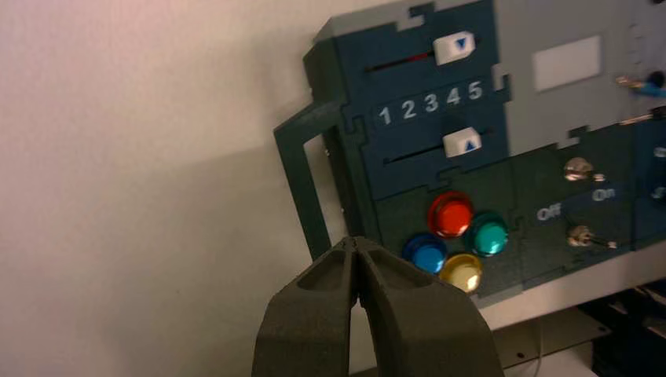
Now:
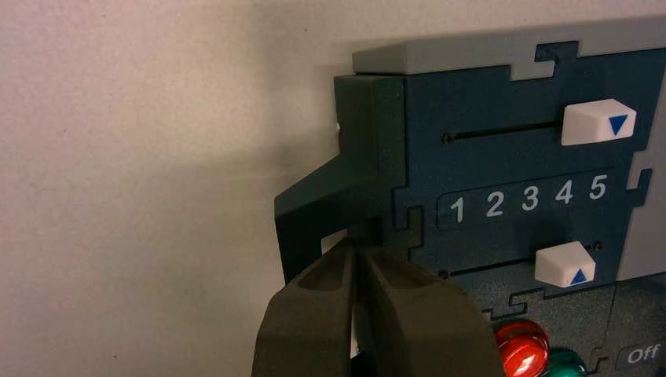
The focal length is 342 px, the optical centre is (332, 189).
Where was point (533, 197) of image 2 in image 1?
[433, 102]
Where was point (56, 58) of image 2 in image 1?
[119, 75]
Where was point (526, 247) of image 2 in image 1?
[438, 136]
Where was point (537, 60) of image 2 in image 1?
[411, 17]
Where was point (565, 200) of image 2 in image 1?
[456, 101]
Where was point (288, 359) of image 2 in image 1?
on the gripper
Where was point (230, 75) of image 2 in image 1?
[233, 69]
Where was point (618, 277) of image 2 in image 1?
[510, 153]
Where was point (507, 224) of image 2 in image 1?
[421, 122]
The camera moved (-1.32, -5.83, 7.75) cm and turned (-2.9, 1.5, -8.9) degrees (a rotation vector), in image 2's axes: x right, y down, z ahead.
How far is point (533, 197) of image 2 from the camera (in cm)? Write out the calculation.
In image 1: (433, 102)
Lens distortion: small
Without the rotation = (433, 102) rotated by (2.9, -1.5, 8.9) degrees = (438, 100)
Parallax in y = 100 - 197 = -97 px
Pixels from centre = 100 - 189 = -89 px
Depth = (focal length × move down - pixels from centre × move ahead) / parallax = (342 × (-5.83) - (-89) × 7.75) / (-97) = (-1993.86 - (-689.75)) / (-97) = -1304.11 / (-97) = 13.4 cm
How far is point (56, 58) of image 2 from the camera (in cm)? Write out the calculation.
In image 1: (119, 75)
Lens distortion: small
Without the rotation = (119, 75) rotated by (2.9, -1.5, 8.9) degrees = (124, 20)
Parallax in x = 124 - 56 = 68 px
Pixels from centre = 124 - 332 = -208 px
Depth = (focal length × move right - pixels from centre × move ahead) / parallax = (342 × (-1.32) - (-208) × 7.75) / 68 = (-451.44 - (-1612)) / 68 = 1160.56 / 68 = 17.1 cm
